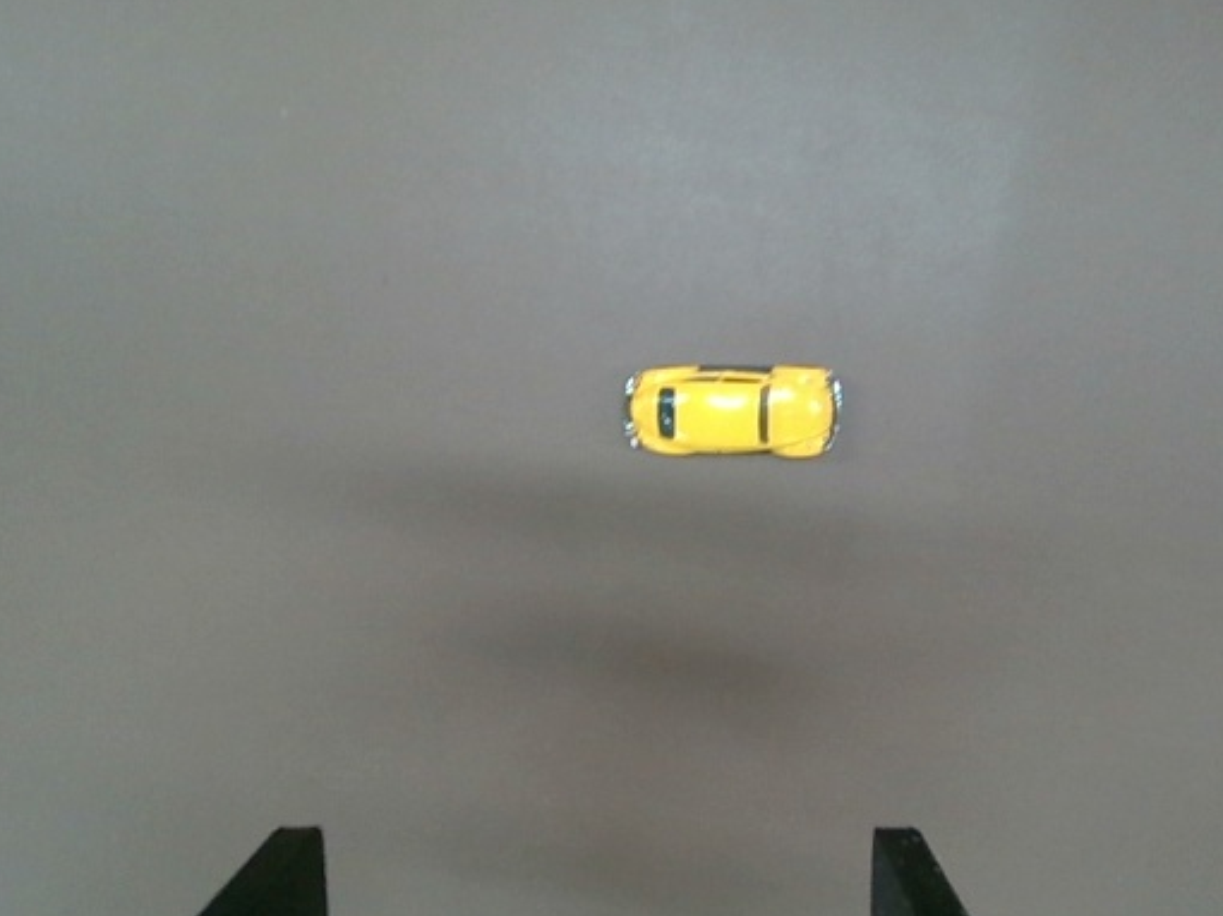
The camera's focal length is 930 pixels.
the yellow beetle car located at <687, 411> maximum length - 0.103 m
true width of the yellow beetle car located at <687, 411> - 0.040 m
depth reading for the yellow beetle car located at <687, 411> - 0.442 m
